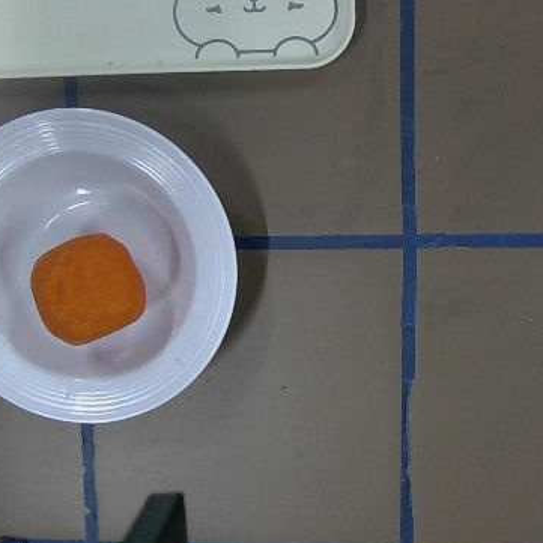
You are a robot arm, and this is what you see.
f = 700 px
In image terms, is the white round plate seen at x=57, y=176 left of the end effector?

yes

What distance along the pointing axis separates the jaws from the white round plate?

339 millimetres

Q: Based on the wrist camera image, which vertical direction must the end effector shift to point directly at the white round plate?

up

